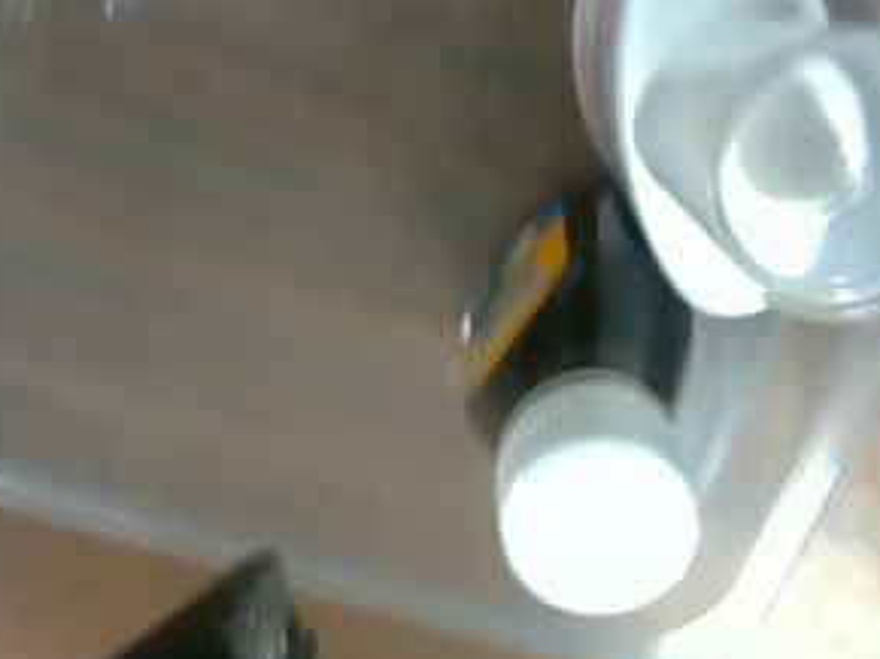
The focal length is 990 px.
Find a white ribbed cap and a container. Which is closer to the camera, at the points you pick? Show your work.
White ribbed cap: at (596, 493), depth ≈ 14.3 cm
Container: at (95, 110), depth ≈ 23.9 cm
Compare the depths: 14.3 < 23.9
Closer: white ribbed cap
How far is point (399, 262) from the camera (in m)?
0.252
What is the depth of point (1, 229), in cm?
24.7
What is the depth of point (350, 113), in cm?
24.1
